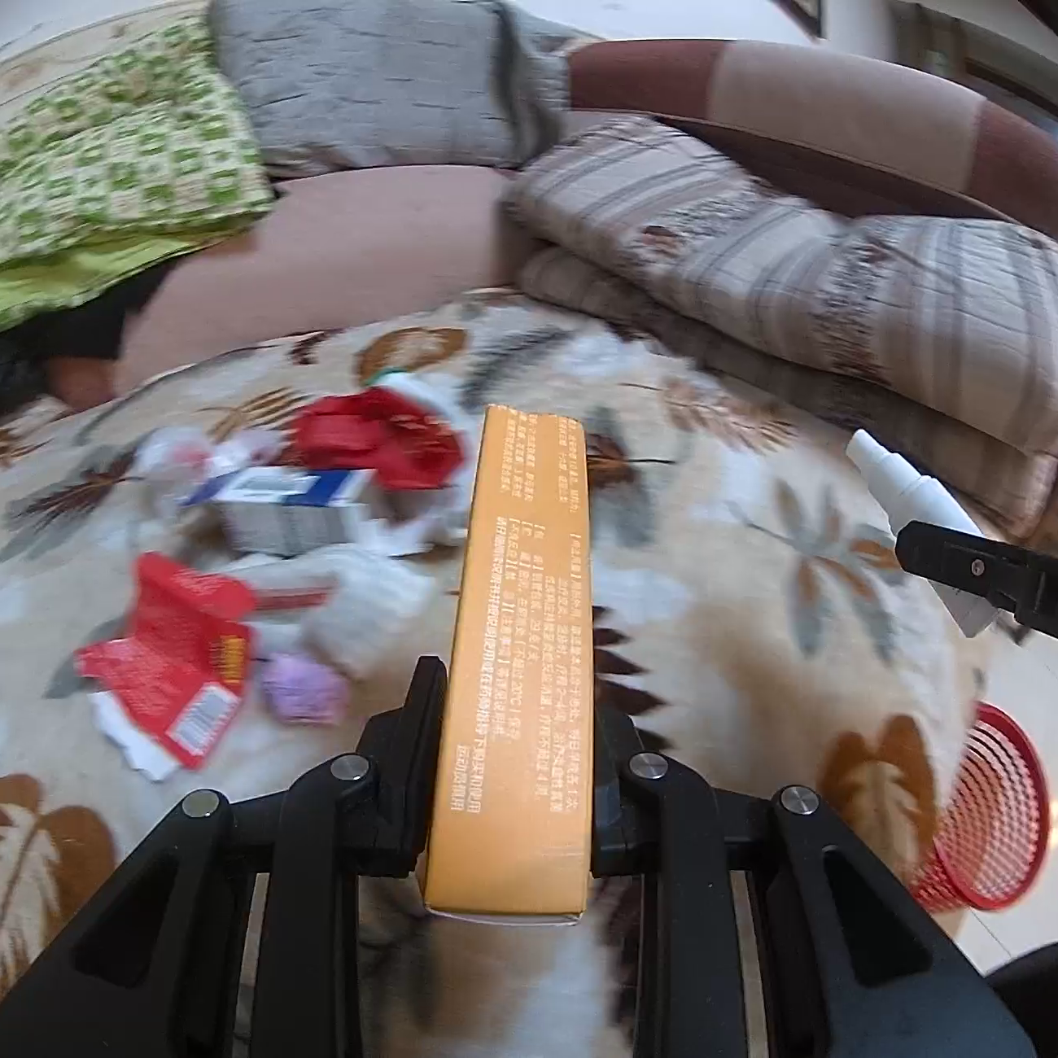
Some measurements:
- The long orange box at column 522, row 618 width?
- roughly 23 mm
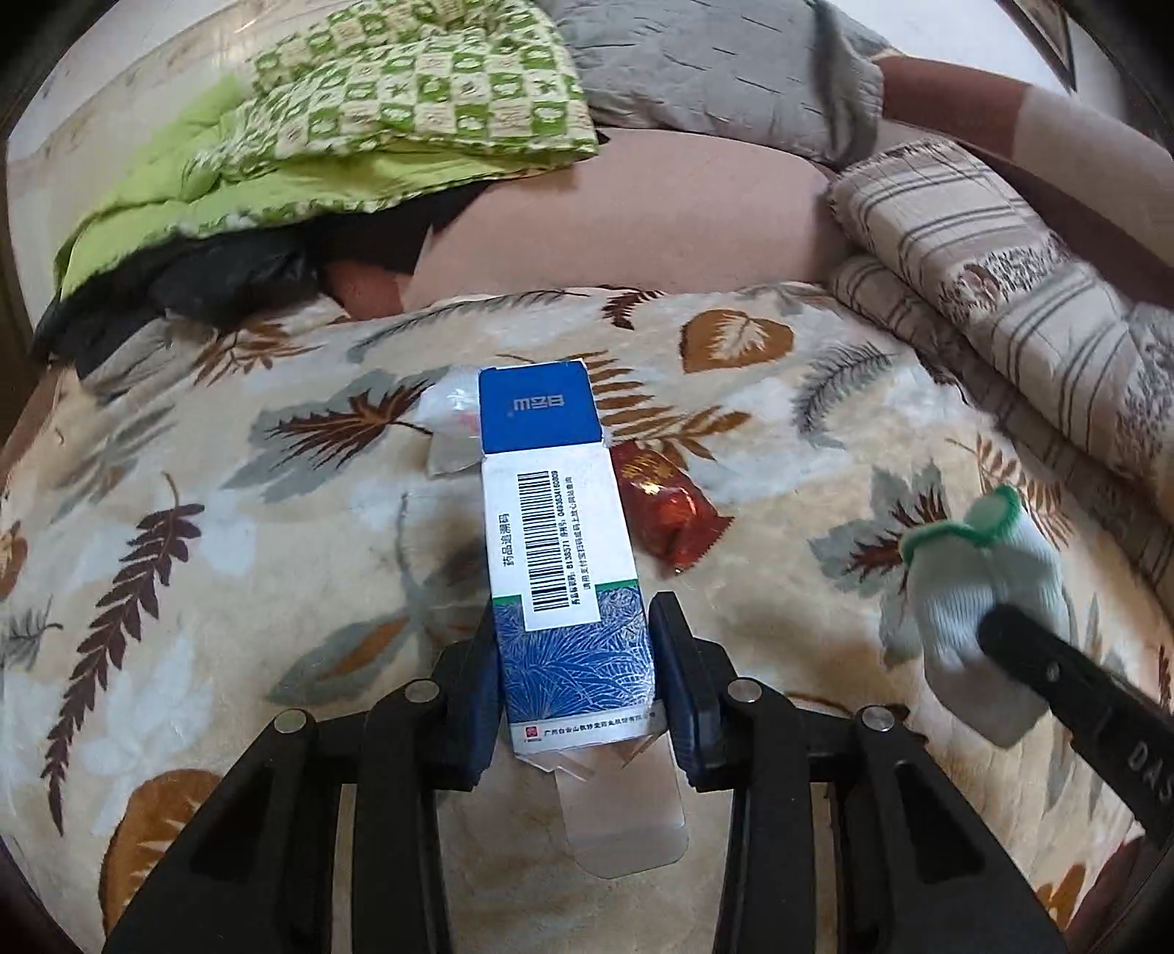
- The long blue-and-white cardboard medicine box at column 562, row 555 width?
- roughly 34 mm
